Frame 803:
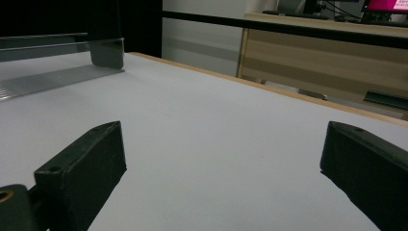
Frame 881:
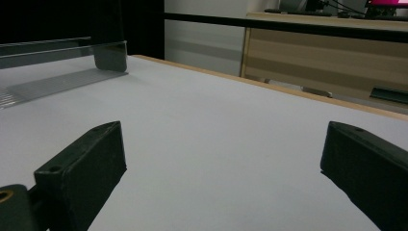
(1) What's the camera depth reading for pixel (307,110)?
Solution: Roughly 35.3 centimetres.
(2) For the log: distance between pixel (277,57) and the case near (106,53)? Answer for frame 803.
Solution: Roughly 121.6 centimetres.
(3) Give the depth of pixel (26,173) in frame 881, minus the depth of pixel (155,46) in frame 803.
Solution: -136.9 centimetres.
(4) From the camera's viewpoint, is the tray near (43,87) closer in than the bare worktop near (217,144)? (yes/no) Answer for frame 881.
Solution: No.
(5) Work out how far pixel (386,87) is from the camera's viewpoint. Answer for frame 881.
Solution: Roughly 113.9 centimetres.
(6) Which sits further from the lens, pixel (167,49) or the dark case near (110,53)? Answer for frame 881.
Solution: Pixel (167,49).
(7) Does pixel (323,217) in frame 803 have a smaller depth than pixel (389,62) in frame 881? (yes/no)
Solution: Yes.
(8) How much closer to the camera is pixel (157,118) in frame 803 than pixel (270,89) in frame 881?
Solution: 12.6 centimetres.
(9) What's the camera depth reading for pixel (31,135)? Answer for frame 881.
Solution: Roughly 25.7 centimetres.
